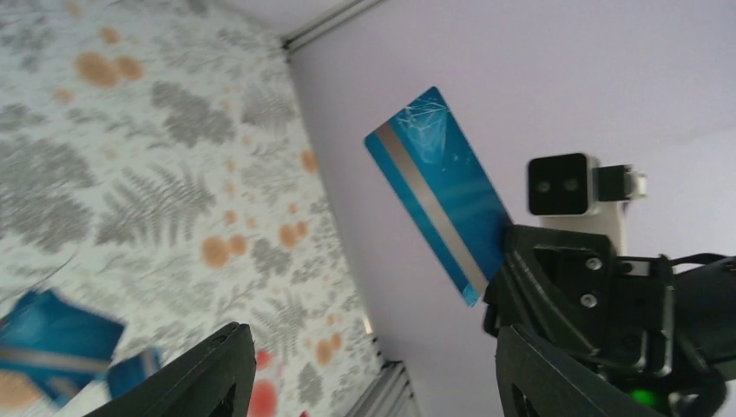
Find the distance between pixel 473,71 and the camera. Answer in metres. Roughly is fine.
0.67
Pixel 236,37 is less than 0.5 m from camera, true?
no
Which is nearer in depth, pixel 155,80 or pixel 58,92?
pixel 58,92
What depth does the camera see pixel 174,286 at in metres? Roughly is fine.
0.42
